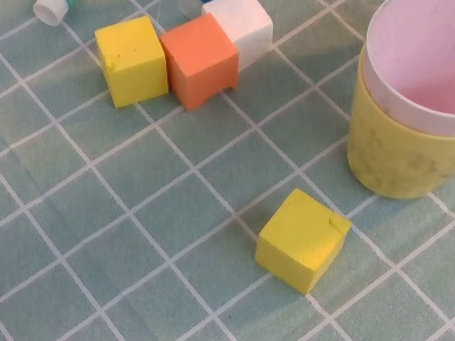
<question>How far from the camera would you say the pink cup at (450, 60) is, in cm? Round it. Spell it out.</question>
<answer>Thirty-seven centimetres.</answer>
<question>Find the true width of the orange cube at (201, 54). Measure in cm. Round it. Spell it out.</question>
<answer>Four centimetres.</answer>
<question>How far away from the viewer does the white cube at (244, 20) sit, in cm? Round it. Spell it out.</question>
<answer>Forty-three centimetres.</answer>
